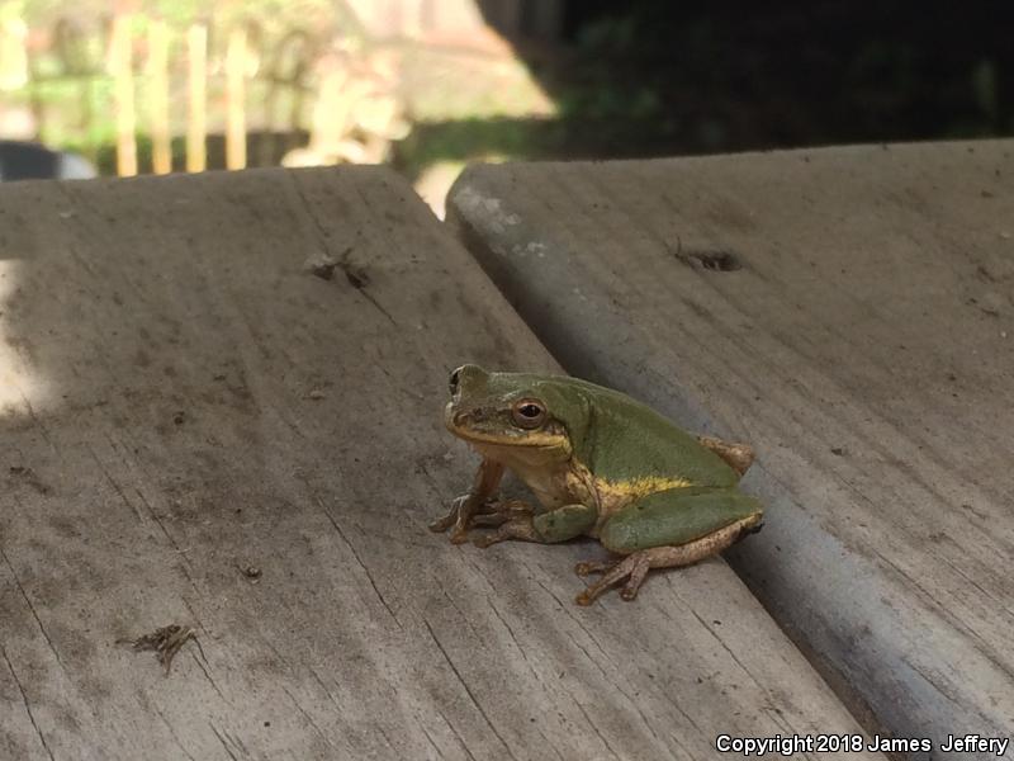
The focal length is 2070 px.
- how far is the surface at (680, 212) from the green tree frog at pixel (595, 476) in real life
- Around 7 cm.
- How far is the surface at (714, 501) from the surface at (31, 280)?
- Around 10 cm.
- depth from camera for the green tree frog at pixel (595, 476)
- Around 26 cm.
